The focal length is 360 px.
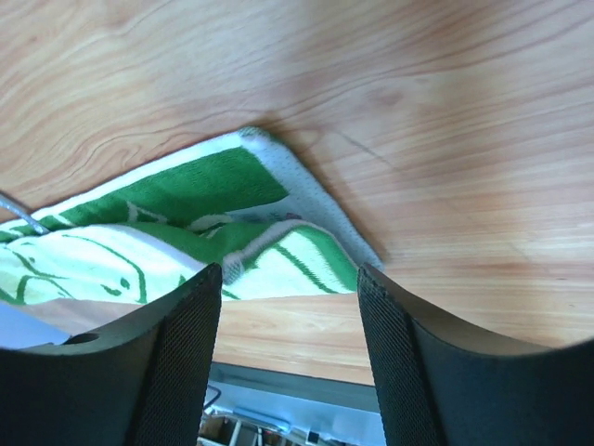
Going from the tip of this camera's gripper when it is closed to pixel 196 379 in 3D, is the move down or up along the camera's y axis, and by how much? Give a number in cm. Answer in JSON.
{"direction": "down", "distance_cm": 2.7}

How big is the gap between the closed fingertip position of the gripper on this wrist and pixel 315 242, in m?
0.031

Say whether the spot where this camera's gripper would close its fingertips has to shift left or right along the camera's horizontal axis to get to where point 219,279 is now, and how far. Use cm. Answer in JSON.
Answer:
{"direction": "left", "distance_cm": 2.8}

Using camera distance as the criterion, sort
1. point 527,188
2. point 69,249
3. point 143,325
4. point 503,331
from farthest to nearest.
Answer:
point 69,249, point 503,331, point 527,188, point 143,325

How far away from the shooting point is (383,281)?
0.118 m

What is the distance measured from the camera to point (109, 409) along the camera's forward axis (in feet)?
0.196

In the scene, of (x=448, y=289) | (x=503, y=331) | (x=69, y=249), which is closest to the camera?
(x=448, y=289)

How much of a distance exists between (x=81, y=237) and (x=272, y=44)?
234 millimetres

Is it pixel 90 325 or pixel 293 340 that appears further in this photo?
pixel 90 325

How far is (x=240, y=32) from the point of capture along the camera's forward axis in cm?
11.7

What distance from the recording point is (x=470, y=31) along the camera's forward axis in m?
0.098

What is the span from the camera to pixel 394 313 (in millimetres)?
97

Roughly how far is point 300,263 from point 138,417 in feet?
0.423

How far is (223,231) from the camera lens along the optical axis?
205 mm

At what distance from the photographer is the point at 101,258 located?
30.5cm

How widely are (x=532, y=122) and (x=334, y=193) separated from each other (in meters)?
0.081

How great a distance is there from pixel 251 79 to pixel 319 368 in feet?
1.250

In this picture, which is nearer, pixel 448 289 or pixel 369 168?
pixel 369 168

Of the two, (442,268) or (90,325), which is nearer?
(442,268)

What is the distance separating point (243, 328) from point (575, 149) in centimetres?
33.5

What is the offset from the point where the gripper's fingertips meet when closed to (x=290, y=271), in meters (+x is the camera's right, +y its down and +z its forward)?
(0.000, 0.008, 0.053)

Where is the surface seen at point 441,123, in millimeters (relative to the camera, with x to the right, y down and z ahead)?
(51, -34, 124)

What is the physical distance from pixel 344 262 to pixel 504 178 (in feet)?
0.278

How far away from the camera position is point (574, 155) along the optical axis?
0.119 m

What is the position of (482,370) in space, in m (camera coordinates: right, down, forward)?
(0.028, 0.022, 0.053)

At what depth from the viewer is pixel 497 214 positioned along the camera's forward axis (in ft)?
0.494

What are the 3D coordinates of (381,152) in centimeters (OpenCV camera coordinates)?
(3.5, -2.7, 14.1)
